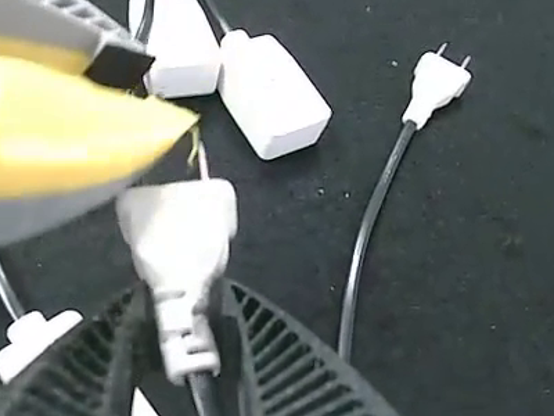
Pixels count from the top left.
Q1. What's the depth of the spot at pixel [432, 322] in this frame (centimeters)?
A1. 23.3 centimeters

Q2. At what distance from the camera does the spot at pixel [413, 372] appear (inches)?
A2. 8.7 inches

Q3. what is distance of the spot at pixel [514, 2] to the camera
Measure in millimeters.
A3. 345 millimeters

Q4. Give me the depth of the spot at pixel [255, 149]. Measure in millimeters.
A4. 250 millimeters

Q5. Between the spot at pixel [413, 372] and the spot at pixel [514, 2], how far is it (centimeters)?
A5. 22.1 centimeters

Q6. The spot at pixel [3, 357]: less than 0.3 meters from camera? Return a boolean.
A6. True

